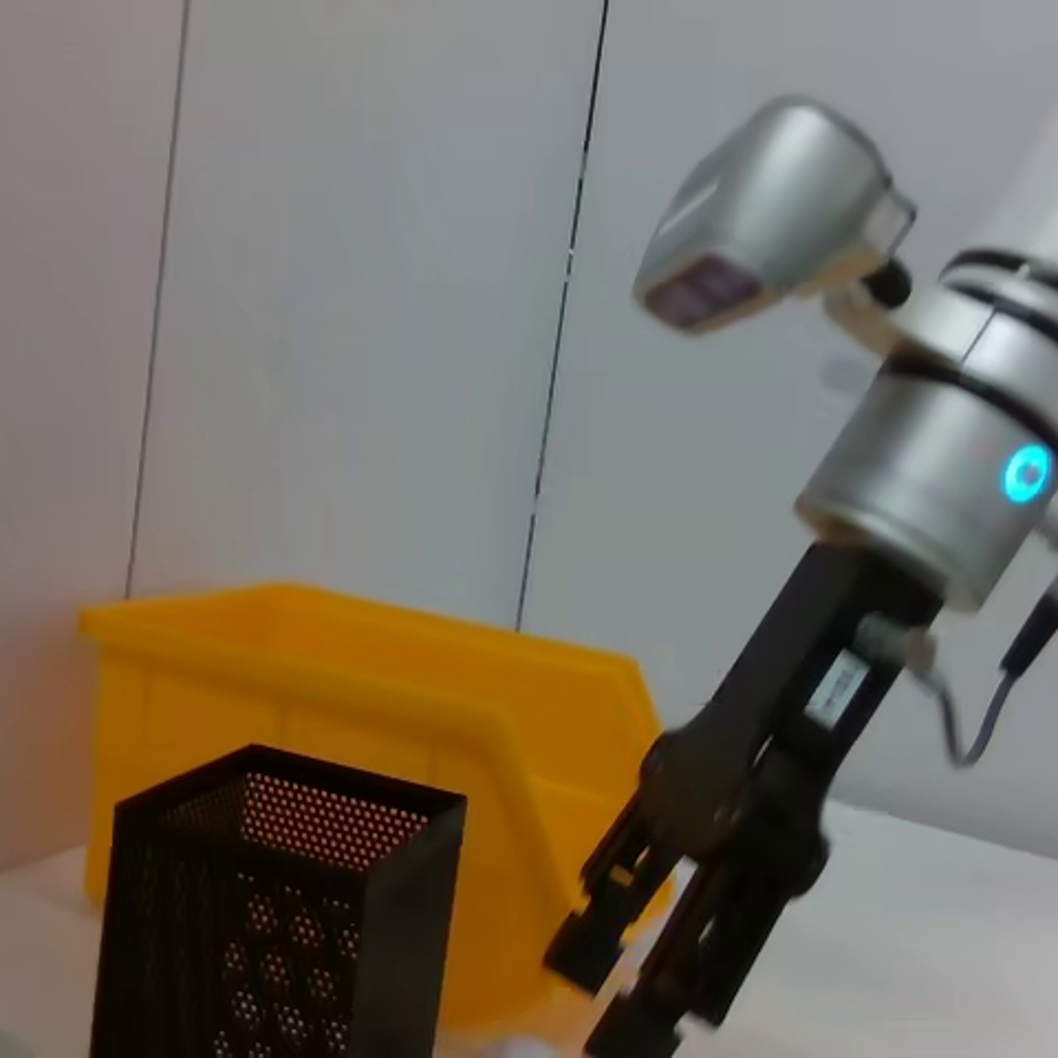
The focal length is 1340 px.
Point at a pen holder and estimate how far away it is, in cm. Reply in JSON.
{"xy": [270, 926], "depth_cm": 32.7}
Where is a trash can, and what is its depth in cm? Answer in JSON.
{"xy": [353, 684], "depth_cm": 46.4}
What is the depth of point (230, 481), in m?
0.645
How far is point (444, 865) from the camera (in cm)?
36.7
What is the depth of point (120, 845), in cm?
33.8
